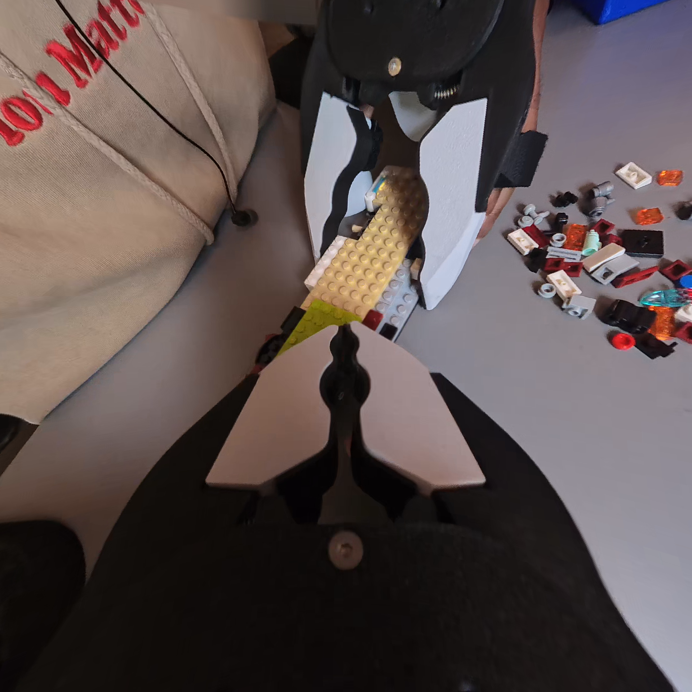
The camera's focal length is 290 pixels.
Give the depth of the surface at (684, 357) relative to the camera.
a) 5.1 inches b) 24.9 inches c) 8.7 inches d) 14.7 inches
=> a)
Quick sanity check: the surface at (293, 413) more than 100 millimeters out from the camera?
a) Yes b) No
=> b)
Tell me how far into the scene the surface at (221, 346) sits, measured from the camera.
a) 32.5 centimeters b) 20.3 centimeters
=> b)
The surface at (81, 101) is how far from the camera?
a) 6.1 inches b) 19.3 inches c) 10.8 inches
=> a)
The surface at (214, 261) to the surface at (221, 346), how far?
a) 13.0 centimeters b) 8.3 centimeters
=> b)
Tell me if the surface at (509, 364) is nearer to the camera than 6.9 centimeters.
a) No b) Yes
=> a)
